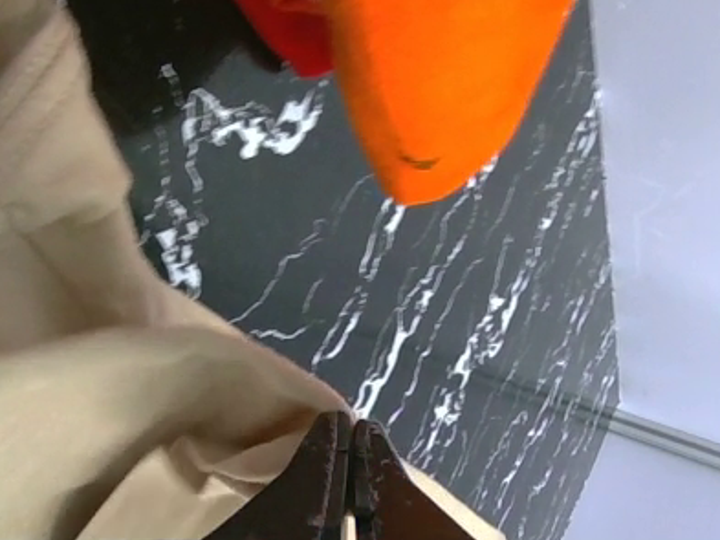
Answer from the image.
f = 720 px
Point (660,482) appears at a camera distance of 0.989 m.
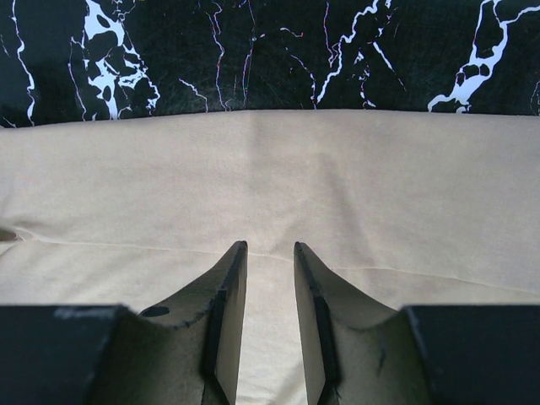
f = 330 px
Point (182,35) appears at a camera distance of 0.197 m.
